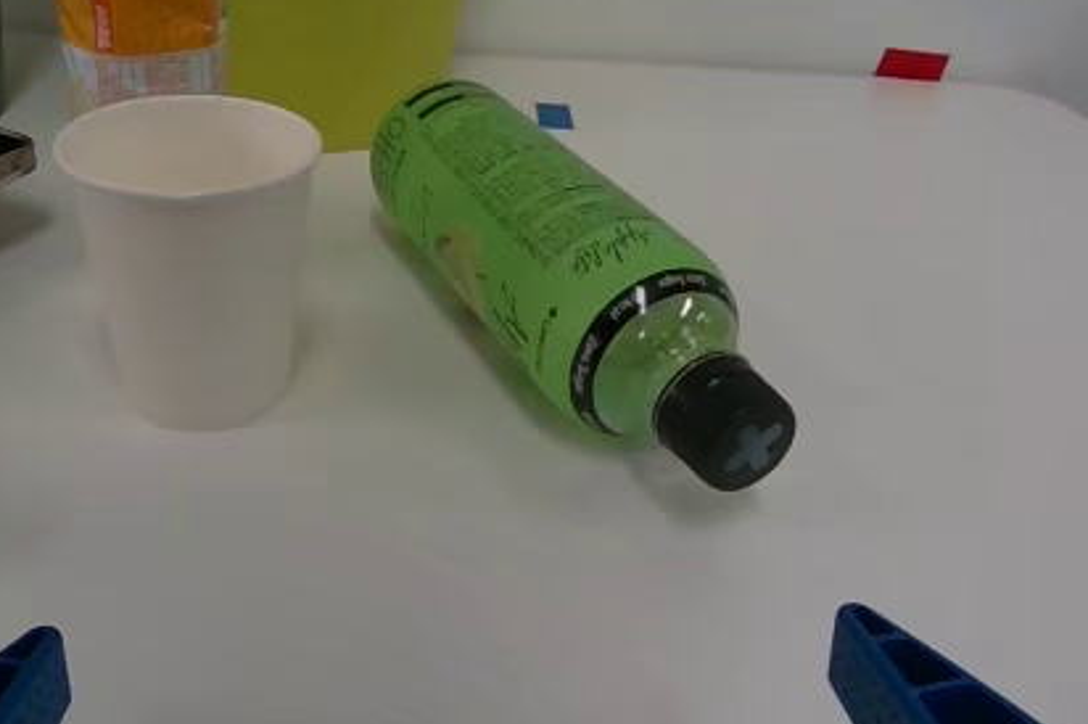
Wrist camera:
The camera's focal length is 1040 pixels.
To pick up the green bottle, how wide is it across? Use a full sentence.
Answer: In reality, the green bottle is 5.8 cm wide.
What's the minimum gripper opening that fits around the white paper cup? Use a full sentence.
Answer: Side to side, the width of the white paper cup is about 5.8 cm.
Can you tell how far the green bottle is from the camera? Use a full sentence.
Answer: The green bottle lies at roughly 28.4 cm from the camera.
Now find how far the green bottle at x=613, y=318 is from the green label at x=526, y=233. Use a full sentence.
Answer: The segment joining the green label at x=526, y=233 and the green bottle at x=613, y=318 has a length of 4.6 cm.
